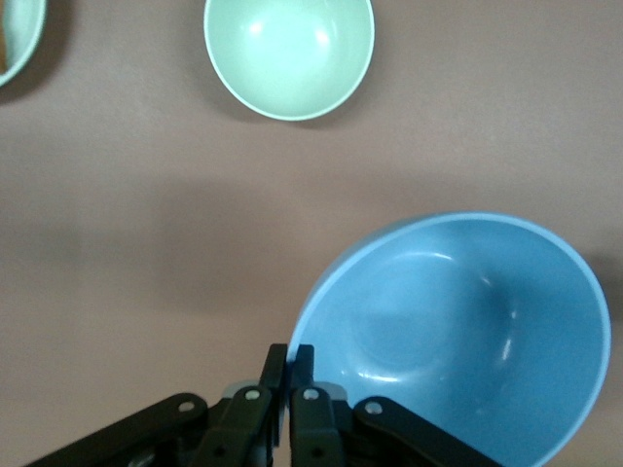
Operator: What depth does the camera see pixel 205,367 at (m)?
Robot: Somewhere near 0.43m.
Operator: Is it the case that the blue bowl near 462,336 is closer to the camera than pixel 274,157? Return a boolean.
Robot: True
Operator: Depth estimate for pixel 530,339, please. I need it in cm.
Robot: 18cm.
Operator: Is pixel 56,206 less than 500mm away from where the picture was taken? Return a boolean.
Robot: True
